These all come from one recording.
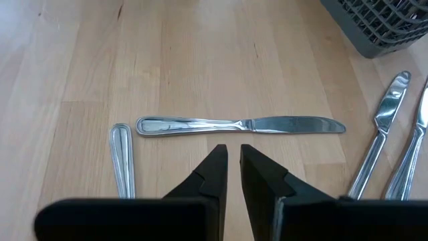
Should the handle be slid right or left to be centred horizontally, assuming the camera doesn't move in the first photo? Right.
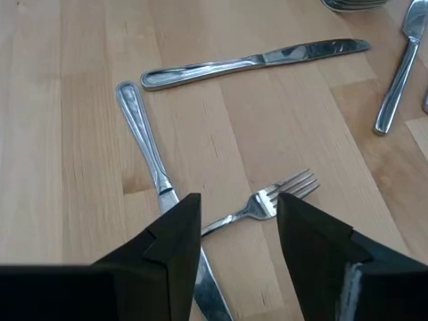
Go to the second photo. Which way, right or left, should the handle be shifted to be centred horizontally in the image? Left.
